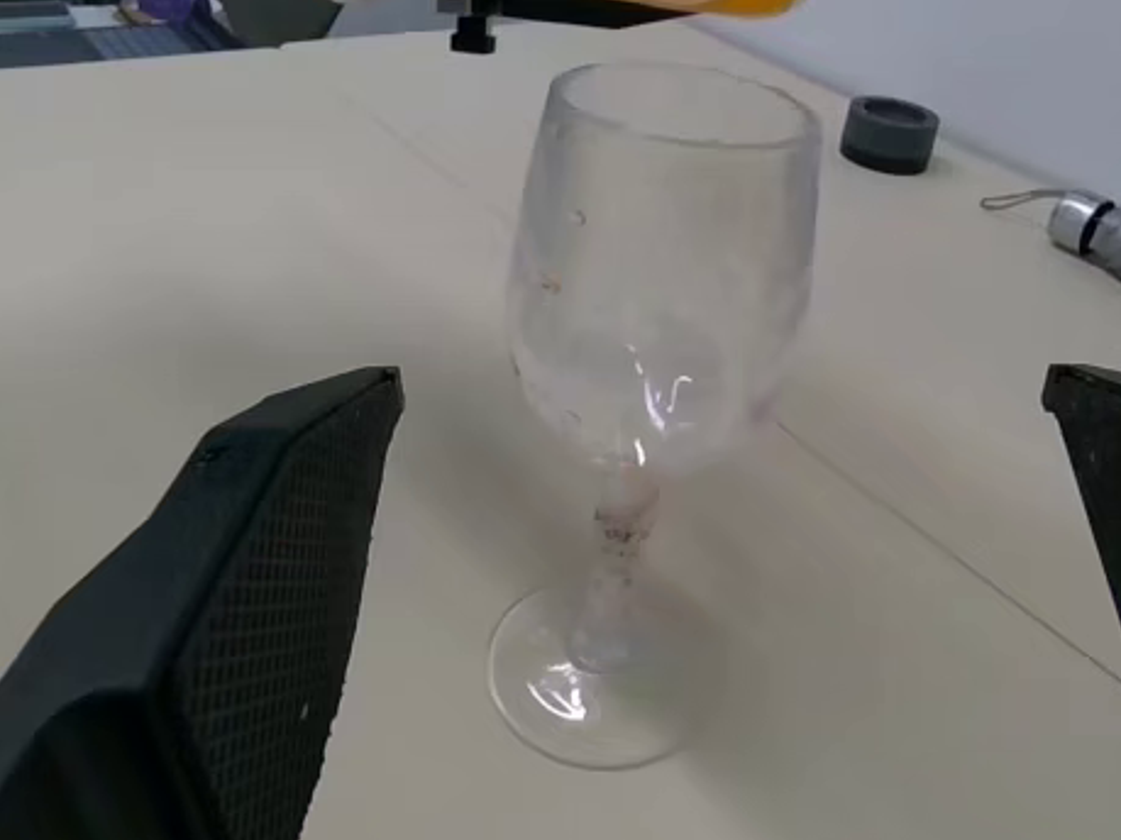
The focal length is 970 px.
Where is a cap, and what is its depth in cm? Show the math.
Location: (892, 133)
Edges: (845, 125), (933, 145)
Size in the image = √((933 − 845)² + (145 − 125)²) = 90 px
Physical size ≈ 6.3 cm
Depth = focal length × physical size / size in the image = 970 × 6.3 / 90 = 67.9 cm
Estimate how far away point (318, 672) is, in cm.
7.8
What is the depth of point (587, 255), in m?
0.206
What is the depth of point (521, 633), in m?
0.294
